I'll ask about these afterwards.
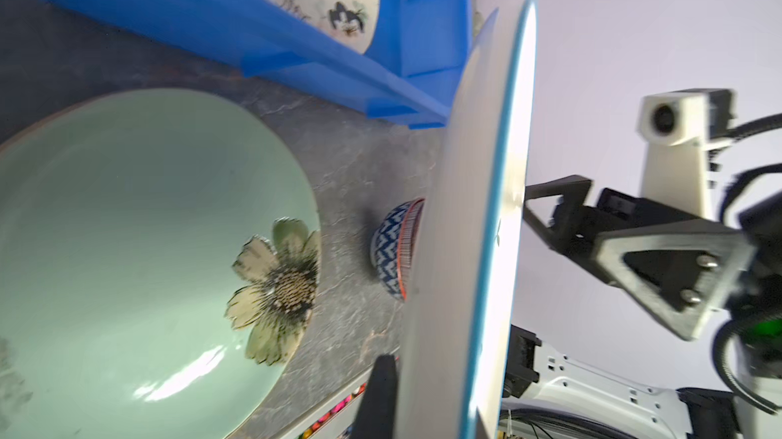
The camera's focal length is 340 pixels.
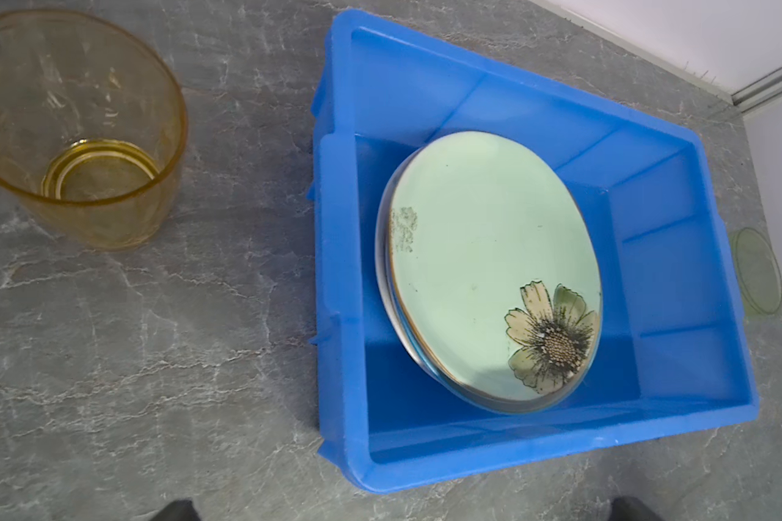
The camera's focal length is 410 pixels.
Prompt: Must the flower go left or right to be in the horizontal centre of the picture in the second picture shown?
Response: left

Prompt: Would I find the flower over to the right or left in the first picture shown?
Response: left

